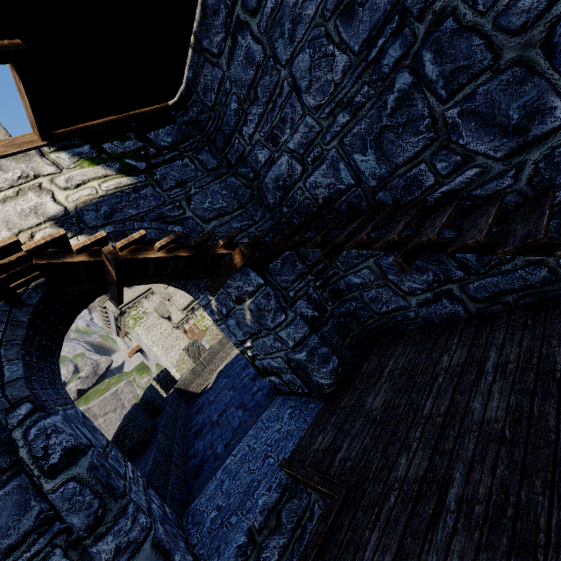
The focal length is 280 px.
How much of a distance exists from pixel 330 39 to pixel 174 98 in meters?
3.29

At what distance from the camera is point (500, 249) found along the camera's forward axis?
2.46m

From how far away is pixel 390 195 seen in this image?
3.82 meters

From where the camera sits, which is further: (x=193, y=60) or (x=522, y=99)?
(x=193, y=60)

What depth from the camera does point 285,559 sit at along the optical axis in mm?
3793

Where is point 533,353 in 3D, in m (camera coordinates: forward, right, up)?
(2.91, 2.63, -0.76)

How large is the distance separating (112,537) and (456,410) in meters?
3.82

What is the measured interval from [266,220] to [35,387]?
162 inches

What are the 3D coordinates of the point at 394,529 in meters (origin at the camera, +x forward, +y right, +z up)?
(2.44, 0.99, -2.16)

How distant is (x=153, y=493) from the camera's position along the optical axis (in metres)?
4.58

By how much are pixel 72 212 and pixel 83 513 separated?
3.60m

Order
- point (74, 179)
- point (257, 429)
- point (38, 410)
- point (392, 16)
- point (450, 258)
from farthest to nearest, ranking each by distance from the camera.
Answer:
point (257, 429) > point (74, 179) > point (450, 258) > point (38, 410) > point (392, 16)

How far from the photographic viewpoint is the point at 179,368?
15.1 metres

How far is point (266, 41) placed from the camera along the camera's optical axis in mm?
3689

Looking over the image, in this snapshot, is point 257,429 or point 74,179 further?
point 257,429

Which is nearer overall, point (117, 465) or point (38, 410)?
point (38, 410)

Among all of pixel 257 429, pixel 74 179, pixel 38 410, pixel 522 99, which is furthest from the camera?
pixel 257 429

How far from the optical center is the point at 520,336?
3.21 metres

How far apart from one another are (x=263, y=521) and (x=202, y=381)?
36.1 feet

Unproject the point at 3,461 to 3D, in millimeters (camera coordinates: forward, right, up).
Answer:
(2893, -2861, -1867)

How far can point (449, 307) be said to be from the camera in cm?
423

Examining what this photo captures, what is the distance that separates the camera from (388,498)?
106 inches

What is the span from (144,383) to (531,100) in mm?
60254
